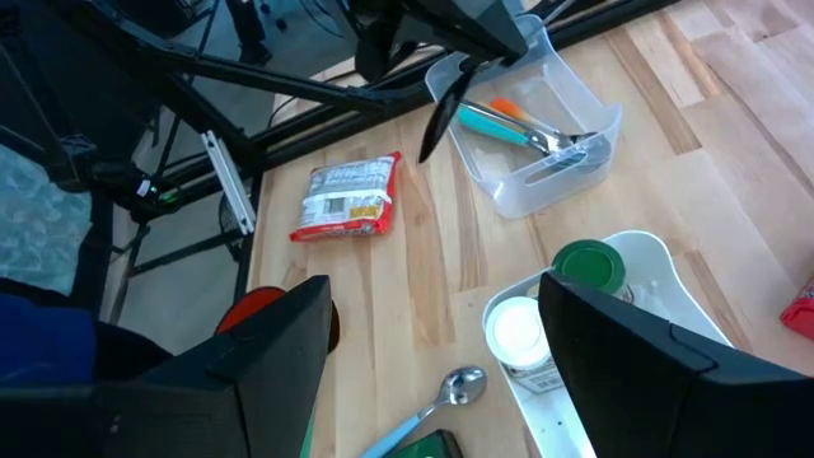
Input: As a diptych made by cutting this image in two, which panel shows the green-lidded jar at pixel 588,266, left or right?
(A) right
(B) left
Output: (A) right
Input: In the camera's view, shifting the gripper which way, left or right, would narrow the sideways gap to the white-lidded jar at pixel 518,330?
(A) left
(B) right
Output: (B) right
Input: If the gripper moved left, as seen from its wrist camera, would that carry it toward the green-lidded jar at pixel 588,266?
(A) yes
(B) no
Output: (B) no
